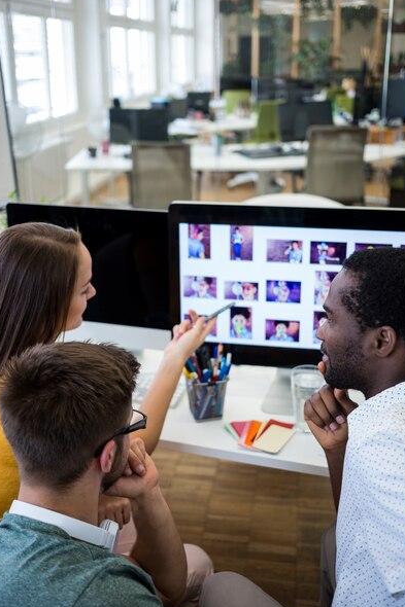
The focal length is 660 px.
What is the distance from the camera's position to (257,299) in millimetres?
1638

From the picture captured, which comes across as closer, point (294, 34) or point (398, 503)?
point (398, 503)

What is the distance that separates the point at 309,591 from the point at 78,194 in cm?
456

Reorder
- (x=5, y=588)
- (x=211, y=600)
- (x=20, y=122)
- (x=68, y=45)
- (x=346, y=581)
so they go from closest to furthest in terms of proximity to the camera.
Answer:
(x=5, y=588) < (x=346, y=581) < (x=211, y=600) < (x=20, y=122) < (x=68, y=45)

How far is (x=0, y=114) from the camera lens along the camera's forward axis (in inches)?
125

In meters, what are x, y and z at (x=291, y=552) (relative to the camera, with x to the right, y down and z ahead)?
(0.29, 0.83, 2.20)

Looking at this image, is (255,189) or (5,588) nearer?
(5,588)

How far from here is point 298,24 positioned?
493 centimetres

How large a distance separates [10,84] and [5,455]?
3.94 metres

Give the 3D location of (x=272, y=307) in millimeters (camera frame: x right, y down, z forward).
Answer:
(173, 9, 1636)

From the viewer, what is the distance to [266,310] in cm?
164

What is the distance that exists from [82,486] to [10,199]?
7.49 feet

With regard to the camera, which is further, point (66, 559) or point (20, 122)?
point (20, 122)

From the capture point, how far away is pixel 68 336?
196 centimetres

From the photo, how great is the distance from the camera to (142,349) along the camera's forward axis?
1981mm

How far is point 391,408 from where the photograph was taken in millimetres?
994

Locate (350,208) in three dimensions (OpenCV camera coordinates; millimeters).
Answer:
(342, -220, 1524)

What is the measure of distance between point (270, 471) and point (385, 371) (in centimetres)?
165

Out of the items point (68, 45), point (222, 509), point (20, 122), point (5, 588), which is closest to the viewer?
point (5, 588)

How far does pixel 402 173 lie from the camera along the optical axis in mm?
5179

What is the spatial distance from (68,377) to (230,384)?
37.1 inches

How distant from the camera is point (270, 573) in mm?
2101

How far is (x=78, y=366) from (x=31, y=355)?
77 millimetres
